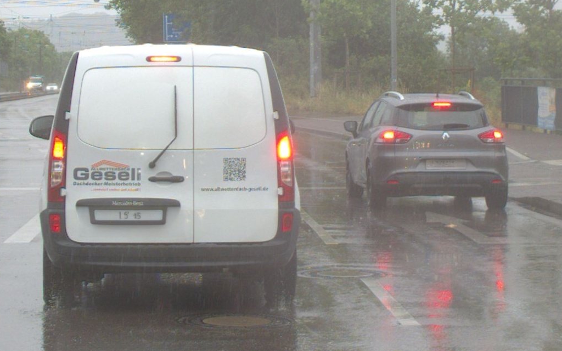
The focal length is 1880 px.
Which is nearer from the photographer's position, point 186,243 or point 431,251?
point 186,243

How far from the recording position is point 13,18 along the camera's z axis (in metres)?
12.2

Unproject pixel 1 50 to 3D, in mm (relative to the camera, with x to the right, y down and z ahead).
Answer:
(-1813, -808, 12137)

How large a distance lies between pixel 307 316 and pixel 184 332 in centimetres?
81

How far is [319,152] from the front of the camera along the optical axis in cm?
1240

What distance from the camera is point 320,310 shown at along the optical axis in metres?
12.6

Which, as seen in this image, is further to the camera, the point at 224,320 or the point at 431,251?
the point at 431,251

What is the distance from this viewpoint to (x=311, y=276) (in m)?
12.4

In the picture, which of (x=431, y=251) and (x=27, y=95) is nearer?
(x=27, y=95)

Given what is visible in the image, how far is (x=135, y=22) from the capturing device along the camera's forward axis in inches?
484

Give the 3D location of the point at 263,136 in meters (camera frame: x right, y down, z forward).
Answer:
(-0.12, -0.25, 12.32)

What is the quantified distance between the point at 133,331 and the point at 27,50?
195cm

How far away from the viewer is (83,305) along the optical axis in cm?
1229

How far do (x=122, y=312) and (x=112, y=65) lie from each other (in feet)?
5.26

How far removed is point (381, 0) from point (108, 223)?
60720 mm

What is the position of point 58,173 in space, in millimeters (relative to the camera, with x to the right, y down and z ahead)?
(-1463, -16, 12355)

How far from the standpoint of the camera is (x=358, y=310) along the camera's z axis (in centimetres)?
1248

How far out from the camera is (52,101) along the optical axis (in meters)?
12.2

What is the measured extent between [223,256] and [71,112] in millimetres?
2227

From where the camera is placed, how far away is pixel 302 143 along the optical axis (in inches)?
489

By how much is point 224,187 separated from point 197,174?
0.20m
